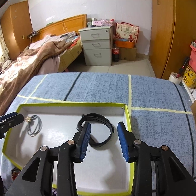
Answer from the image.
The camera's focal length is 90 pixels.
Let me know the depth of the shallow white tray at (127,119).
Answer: 5.6 inches.
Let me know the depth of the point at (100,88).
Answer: 9.3 inches.
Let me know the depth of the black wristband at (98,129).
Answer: 6.5 inches.
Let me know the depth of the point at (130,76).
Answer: 10.1 inches.
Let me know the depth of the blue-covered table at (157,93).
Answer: 8.0 inches.
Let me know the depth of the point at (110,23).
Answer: 40.7 inches.
